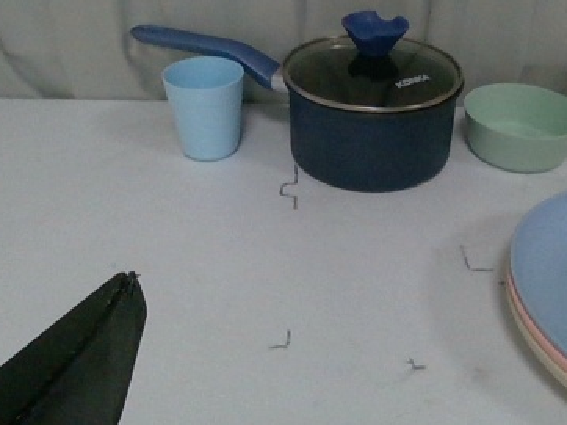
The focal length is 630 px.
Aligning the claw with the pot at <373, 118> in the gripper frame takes 0.029 m right and 0.170 m down.
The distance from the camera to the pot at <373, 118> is 0.521 m.
